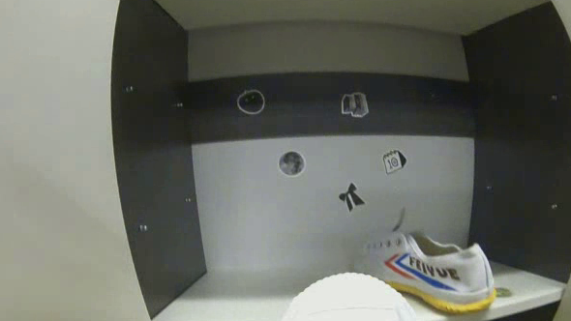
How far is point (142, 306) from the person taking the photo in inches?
10.43

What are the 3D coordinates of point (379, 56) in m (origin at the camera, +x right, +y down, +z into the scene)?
(0.146, -0.197, 0.459)

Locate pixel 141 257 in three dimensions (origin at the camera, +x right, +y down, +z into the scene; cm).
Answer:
(-15.6, 11.1, 29.1)

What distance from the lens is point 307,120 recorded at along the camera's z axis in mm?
458

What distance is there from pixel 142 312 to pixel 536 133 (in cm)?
56.5

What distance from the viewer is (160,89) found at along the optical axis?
0.37 meters

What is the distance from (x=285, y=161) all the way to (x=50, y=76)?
1.111 feet

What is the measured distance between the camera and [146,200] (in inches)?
12.58

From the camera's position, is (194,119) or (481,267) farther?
(194,119)

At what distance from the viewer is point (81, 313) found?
18.2cm

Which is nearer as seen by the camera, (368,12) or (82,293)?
(82,293)

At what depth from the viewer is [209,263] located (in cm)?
45.6

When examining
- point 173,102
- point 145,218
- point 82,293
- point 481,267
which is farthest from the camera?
point 173,102

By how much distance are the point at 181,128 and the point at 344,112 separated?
9.32 inches

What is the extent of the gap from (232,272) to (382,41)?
1.609ft

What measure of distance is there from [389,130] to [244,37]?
10.91 inches

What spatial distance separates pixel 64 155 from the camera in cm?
20.3

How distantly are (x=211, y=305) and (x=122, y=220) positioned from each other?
0.527 feet

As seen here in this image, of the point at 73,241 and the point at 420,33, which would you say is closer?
the point at 73,241

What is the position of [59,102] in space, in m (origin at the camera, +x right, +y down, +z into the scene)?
(-0.179, -0.067, 0.199)

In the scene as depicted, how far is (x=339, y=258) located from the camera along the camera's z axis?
464mm

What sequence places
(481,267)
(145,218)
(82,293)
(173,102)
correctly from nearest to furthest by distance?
(82,293), (481,267), (145,218), (173,102)

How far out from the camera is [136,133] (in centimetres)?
31.5
